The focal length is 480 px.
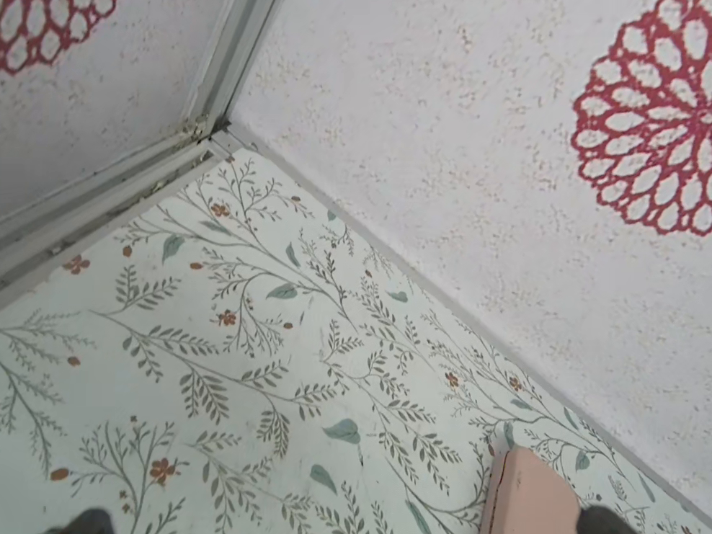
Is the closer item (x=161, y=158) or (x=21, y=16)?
(x=21, y=16)

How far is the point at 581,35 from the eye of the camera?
417mm

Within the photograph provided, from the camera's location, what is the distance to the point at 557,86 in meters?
0.441

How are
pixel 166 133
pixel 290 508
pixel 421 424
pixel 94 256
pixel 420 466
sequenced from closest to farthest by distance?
pixel 290 508, pixel 94 256, pixel 420 466, pixel 421 424, pixel 166 133

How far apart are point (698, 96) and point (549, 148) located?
0.402ft

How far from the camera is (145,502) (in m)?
0.265

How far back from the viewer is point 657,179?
45.3 cm

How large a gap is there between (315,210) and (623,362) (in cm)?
38.4

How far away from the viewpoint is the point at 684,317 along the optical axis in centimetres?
50.8

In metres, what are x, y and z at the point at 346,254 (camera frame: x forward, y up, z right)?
(0.489, 0.012, -0.011)

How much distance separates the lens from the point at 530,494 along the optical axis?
0.382 meters

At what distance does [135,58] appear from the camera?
1.273ft

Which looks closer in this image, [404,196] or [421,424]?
[421,424]

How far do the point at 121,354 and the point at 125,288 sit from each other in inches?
1.93

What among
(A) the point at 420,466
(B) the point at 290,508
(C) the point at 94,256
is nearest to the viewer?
(B) the point at 290,508

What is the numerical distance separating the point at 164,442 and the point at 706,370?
21.59 inches

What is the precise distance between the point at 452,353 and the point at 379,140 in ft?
0.732

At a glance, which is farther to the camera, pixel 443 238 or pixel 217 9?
pixel 443 238

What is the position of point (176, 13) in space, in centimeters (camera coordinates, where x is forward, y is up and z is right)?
(39.7, 19.7, -14.9)

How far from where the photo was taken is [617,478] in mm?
515

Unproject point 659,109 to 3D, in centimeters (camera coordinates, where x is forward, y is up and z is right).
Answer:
(42.5, 13.0, 26.6)

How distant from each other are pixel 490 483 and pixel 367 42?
0.396m

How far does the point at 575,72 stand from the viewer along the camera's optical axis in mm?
432
